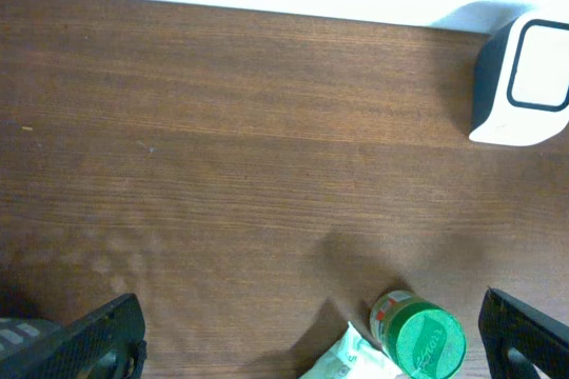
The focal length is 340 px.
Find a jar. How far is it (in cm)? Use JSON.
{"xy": [416, 331], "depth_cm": 30.5}
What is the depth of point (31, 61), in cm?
36.7
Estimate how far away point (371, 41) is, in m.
0.41
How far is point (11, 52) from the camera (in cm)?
36.6
